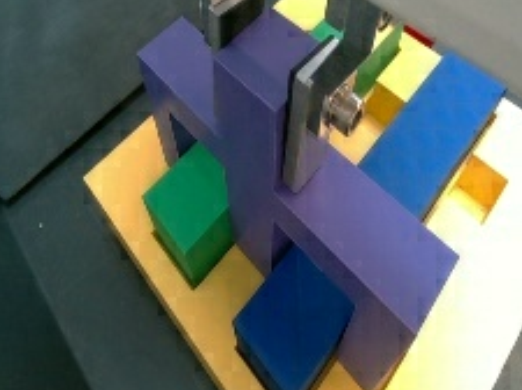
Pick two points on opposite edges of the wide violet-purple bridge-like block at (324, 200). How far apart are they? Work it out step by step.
True size ≈ 15.5 cm
Endpoints: (176, 24), (424, 318)
Size in the image = √((424 − 176)² + (318 − 24)²) = 385 px
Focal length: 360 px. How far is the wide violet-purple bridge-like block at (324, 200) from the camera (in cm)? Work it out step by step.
Depth = focal length × true size / size in the image = 360 × 15.5 / 385 = 14.5 cm
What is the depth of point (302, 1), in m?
0.297
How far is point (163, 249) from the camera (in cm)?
21.9
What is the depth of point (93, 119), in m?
0.320
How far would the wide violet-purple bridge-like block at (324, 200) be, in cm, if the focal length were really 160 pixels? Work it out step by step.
Depth = focal length × true size / size in the image = 160 × 15.5 / 385 = 6.4 cm
